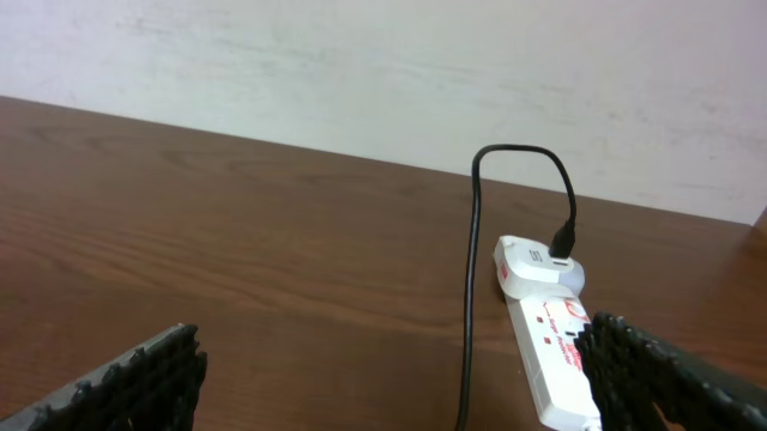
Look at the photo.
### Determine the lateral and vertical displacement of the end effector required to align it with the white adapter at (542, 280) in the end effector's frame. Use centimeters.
13.6 cm right / 11.7 cm down.

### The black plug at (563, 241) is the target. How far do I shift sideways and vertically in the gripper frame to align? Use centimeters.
16.1 cm right / 9.3 cm down.

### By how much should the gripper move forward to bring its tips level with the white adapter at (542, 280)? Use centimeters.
Approx. 20.4 cm.

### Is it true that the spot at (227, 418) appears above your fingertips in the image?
No.

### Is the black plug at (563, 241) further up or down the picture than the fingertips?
Up.

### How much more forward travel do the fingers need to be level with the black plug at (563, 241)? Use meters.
Approx. 0.231 m.

